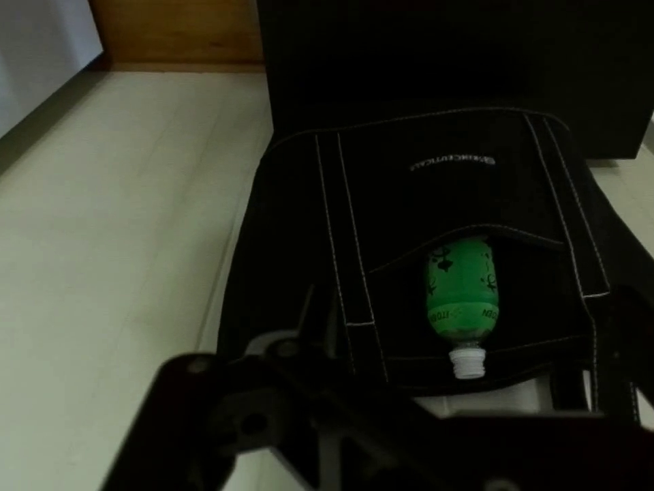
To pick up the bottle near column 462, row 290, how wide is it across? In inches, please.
2.4 in

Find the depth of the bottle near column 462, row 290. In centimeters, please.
42.7 cm

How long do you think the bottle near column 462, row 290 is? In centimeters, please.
12.3 cm

